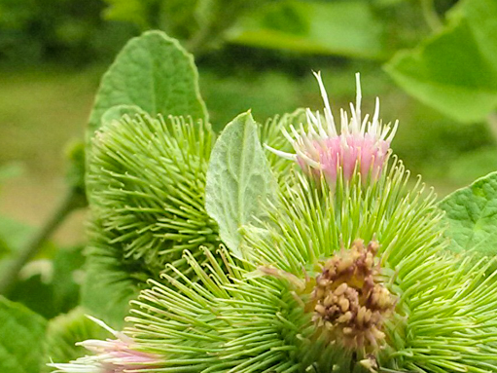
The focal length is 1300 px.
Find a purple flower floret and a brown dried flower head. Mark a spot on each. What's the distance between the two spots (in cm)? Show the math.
Purple flower floret: at (340, 141), depth ≈ 14.6 cm
Brown dried flower head: at (352, 297), depth ≈ 13.2 cm
Gap in the image plane ≈ 1.8 cm
Depth gap = 14.6 − 13.2 = 1.4 cm
Distance = √(gap in the image plane² + depth gap²) = √(1.8² + 1.4²) = 2.3 cm
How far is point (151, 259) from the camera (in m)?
0.157
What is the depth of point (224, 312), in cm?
13.7
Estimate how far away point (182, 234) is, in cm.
15.3
